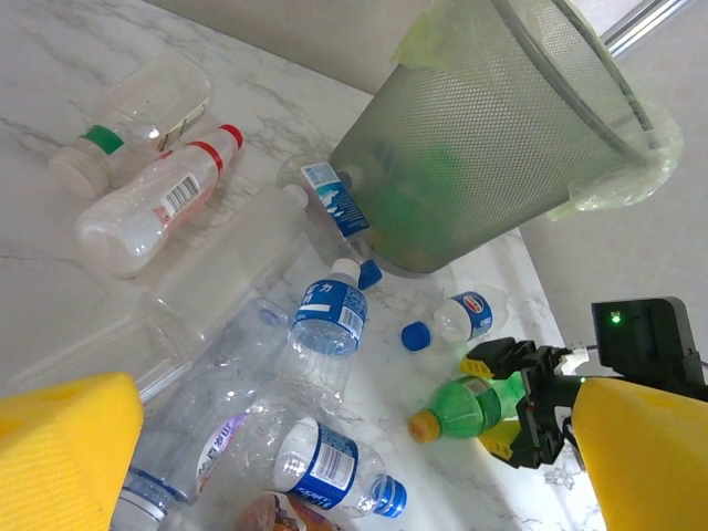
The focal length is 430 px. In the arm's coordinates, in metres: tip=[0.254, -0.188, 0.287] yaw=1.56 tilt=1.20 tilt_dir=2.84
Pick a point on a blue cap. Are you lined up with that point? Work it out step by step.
Blue cap: at (416, 337)
Spot straight below the gripper: (109, 494)
Offset right in the image ≈ 0.259 m
Offset up in the image ≈ 0.172 m
Image right, in the arm's axes = (cos(yaw), sin(yaw)) = (cos(1.56), sin(1.56)) = (0.011, 1.000)
Image up, in the arm's axes = (-sin(yaw), cos(yaw)) = (-1.000, 0.011)
Move = offset right × image right + offset up × image up = 0.259 × (0.011, 1.000) + 0.172 × (-1.000, 0.011) = (-0.169, 0.261) m
Target = tip + move = (0.254, -0.188) + (-0.169, 0.261) = (0.085, 0.073) m
Length of the move = √((-0.169)² + 0.261²) = 0.311 m
Lined up (within 0.02 m)? 0.311 ≥ 0.02, so no
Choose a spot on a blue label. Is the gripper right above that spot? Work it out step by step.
Blue label: at (325, 483)
Spot straight below the gripper: (109, 494)
Offset right in the image ≈ 0.134 m
Offset up in the image ≈ 0.013 m
Image right, in the arm's axes = (cos(yaw), sin(yaw)) = (cos(1.56), sin(1.56)) = (0.011, 1.000)
Image up, in the arm's axes = (-sin(yaw), cos(yaw)) = (-1.000, 0.011)
Move = offset right × image right + offset up × image up = 0.134 × (0.011, 1.000) + 0.013 × (-1.000, 0.011) = (-0.012, 0.134) m
Target = tip + move = (0.254, -0.188) + (-0.012, 0.134) = (0.242, -0.054) m
Length of the move = √((-0.012)² + 0.134²) = 0.135 m
Lined up (within 0.02 m)? 0.135 ≥ 0.02, so no
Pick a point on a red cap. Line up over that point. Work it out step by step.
Red cap: at (229, 127)
Spot straight below the gripper: (109, 494)
Offset right in the image ≈ 0.007 m
Offset up in the image ≈ 0.338 m
Image right, in the arm's axes = (cos(yaw), sin(yaw)) = (cos(1.56), sin(1.56)) = (0.011, 1.000)
Image up, in the arm's axes = (-sin(yaw), cos(yaw)) = (-1.000, 0.011)
Move = offset right × image right + offset up × image up = 0.007 × (0.011, 1.000) + 0.338 × (-1.000, 0.011) = (-0.338, 0.011) m
Target = tip + move = (0.254, -0.188) + (-0.338, 0.011) = (-0.084, -0.177) m
Length of the move = √((-0.338)² + 0.011²) = 0.338 m
Lined up before moving (within 0.02 m)? 0.338 ≥ 0.02, so no
